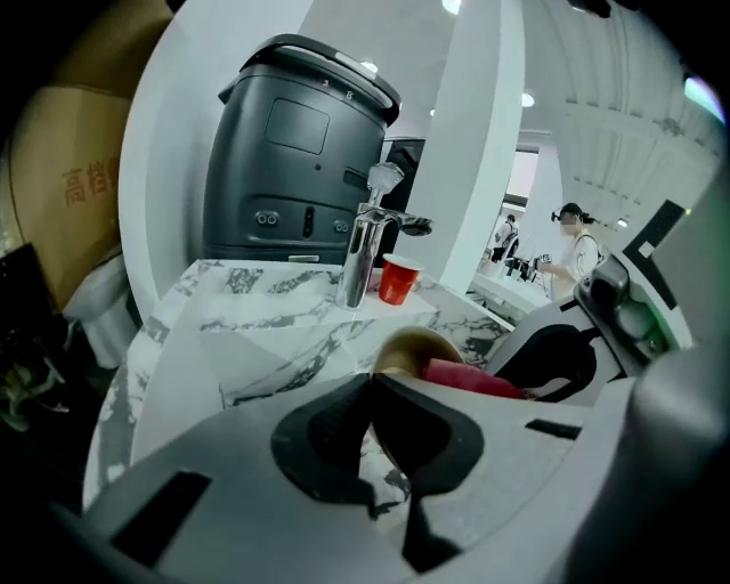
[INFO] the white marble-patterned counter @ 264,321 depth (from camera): 0.186 metres.
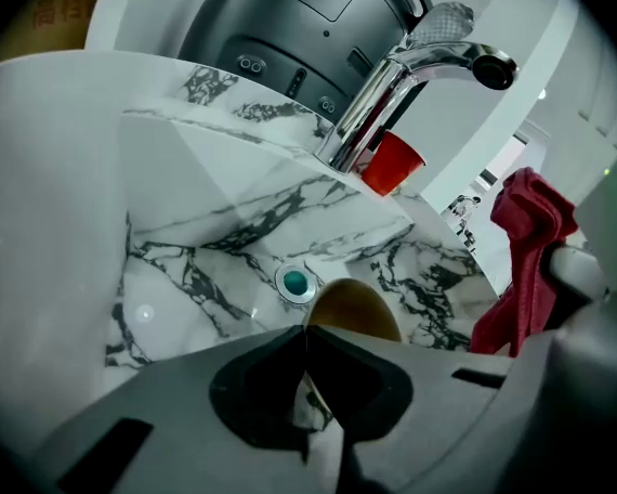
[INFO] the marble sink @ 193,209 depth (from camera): 0.130 metres.
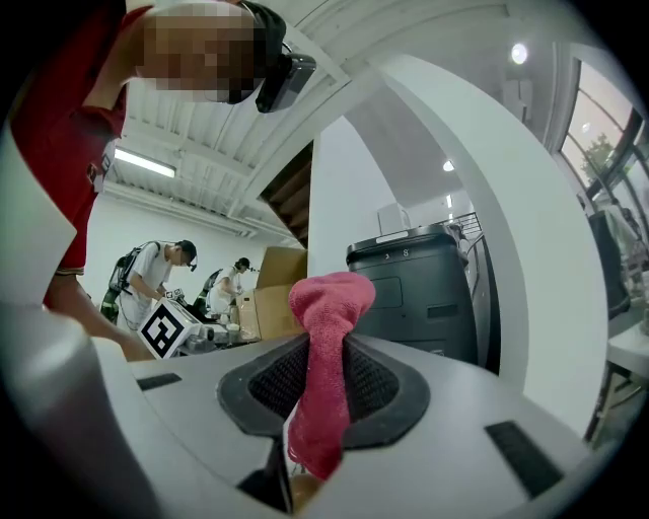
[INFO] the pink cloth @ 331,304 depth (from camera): 0.103 metres.
